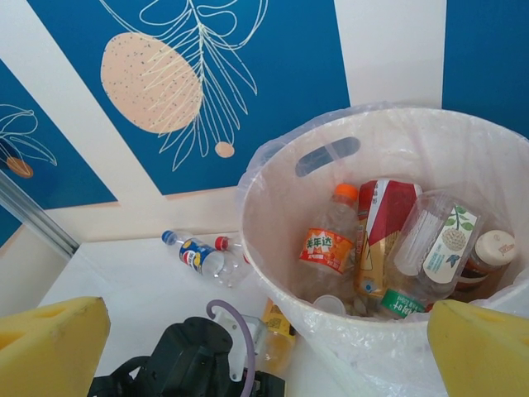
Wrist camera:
Question: Explaining to a person looking back at the camera: is the orange-capped bottle at x=331, y=240 on their right or left relative to the cream cap at x=488, y=257?
Answer: right

Question: If this image had been mistakenly mirrored left-to-right, on which side of the orange-capped bottle at x=331, y=240 would the green-labelled bottle at x=442, y=243 appear, right or left?
Answer: left

Question: To push the red-and-white bottle at x=382, y=218 aside, should the gripper travel along the right or left part of the frame?
Answer: right

Question: Within the frame, could more equal-width items be lined up side by side to the right of the red-and-white bottle at x=382, y=218 than to its left?
Answer: no

